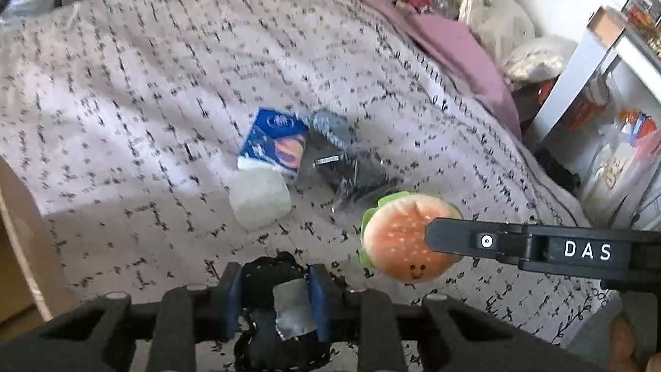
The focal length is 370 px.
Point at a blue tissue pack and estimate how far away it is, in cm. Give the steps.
Location: (275, 141)
Edges: (246, 137), (303, 149)
Apparent size = √((303 - 246)² + (149 - 137)²) = 58 px
Actual size ≈ 5.1 cm
Distance = focal length · actual size / apparent size = 370 · 5.1 / 58 = 32.5 cm
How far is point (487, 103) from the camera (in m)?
0.440
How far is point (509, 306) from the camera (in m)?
0.279
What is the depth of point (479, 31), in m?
0.554
